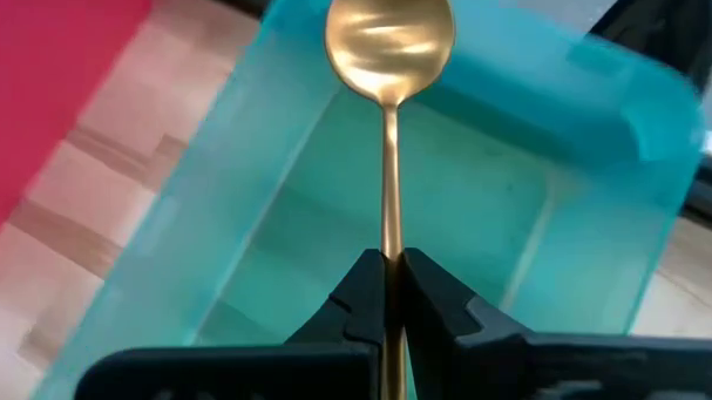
Question: depth from camera for the all-gold spoon at x=388, y=36
Use mm. Digits only.
Answer: 119

Question: Which lies at the greater depth: the surface at x=436, y=282 or the surface at x=54, y=102?
Answer: surface at x=54, y=102

Question: Is distance camera to the surface at x=136, y=157 smaller than 300 millimeters?
Answer: yes

Question: Camera distance of the surface at x=339, y=21, in mm? Digits only.
Answer: 120

Question: Let me know whether the surface at x=435, y=248 is farther from the camera than 400 millimeters.
Answer: no

Question: What's the z-distance of the surface at x=290, y=282 from the camera, in mm? Digits only.
Answer: 164

